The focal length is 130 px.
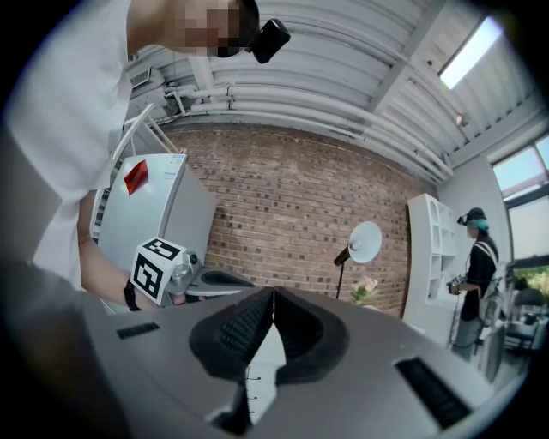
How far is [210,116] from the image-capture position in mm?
1302

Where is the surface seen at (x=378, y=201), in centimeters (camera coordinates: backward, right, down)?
(-120.7, 112.6, -20.2)

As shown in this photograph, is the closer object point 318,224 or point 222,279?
point 222,279

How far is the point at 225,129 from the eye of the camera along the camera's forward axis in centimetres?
128.3

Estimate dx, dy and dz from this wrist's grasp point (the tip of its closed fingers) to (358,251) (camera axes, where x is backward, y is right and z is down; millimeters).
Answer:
(-323, 311, 64)

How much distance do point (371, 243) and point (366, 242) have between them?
2.6 centimetres

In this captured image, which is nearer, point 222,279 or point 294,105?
point 222,279

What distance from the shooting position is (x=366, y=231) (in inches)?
16.36

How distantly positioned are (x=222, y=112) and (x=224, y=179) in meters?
0.82

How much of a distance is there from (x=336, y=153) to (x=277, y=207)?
94.8cm

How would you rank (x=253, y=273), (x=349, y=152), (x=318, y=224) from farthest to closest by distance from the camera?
(x=349, y=152) > (x=318, y=224) > (x=253, y=273)

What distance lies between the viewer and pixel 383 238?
112.3 cm

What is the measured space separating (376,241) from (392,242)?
1140 millimetres

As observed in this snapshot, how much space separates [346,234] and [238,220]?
3.208 feet

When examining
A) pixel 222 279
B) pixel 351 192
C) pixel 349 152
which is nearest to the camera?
pixel 222 279

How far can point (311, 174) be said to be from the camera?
1202 mm

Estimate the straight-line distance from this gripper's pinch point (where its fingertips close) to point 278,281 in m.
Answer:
0.98

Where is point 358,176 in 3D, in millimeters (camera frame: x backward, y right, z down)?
(-1253, 911, -487)

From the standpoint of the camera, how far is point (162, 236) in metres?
0.44

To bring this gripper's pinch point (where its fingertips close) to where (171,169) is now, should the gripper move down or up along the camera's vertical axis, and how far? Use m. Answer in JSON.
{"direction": "up", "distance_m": 0.284}

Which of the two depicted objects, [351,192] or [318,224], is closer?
[318,224]

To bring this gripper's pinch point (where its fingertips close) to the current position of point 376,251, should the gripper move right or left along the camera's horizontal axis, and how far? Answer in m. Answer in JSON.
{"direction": "right", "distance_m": 0.392}

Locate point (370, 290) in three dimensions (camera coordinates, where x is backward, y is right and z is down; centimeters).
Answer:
(-62.3, 56.1, 42.0)

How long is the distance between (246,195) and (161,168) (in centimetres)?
70.1

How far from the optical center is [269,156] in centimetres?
121.6

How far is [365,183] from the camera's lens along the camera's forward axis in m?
1.24

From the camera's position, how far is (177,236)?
1.831ft
